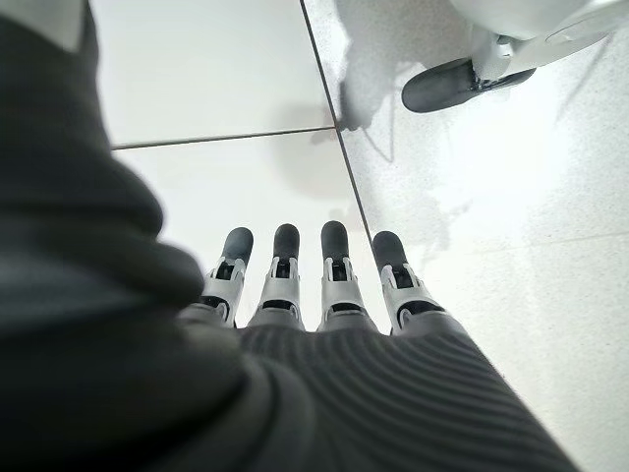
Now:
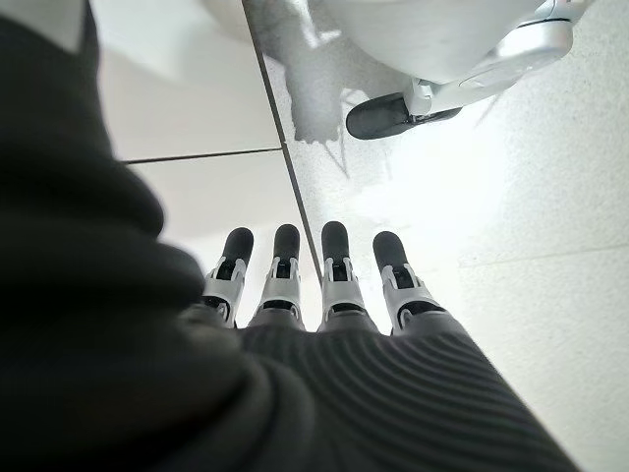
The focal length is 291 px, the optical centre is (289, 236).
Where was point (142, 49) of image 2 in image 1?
[210, 35]
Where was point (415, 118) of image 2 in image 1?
[481, 84]
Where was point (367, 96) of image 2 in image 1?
[425, 66]
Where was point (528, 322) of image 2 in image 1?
[609, 305]
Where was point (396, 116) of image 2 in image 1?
[459, 84]
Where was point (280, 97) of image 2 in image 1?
[331, 76]
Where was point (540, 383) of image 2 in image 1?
[619, 371]
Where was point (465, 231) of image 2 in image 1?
[538, 206]
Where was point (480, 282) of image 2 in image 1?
[554, 262]
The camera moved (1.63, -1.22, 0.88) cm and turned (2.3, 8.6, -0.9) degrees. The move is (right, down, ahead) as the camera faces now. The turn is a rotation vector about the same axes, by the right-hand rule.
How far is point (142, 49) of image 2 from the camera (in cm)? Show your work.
In image 1: (210, 35)
Lens distortion: small
Without the rotation = (210, 35) rotated by (-2.3, -8.6, 0.9) degrees = (167, 40)
Parallax in x = 167 - 142 = 25 px
Pixels from centre = 167 - 289 = -122 px
Depth = (focal length * move right - pixels from centre * move ahead) / parallax = (291 * 1.63 - (-122) * 0.88) / 25 = (474.33 - (-107.36)) / 25 = 581.69 / 25 = 23.3 cm
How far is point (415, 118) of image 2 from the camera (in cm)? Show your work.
In image 1: (481, 84)
Lens distortion: small
Without the rotation = (481, 84) rotated by (-2.3, -8.6, 0.9) degrees = (423, 112)
Parallax in x = 423 - 415 = 8 px, too small to triangulate
Depth by eye ≈ 45.4 cm
